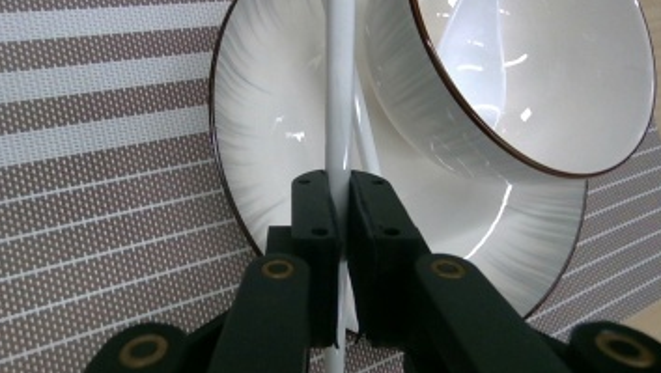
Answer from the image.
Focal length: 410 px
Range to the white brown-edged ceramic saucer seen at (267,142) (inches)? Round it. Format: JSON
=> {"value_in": 6}
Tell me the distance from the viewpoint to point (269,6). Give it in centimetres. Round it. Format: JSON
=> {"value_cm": 16}
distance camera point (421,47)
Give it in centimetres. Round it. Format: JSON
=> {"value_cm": 12}
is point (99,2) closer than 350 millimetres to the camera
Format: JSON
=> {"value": true}
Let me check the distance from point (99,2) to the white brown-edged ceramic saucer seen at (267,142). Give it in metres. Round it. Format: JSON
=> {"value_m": 0.09}
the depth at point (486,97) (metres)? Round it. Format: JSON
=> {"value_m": 0.18}
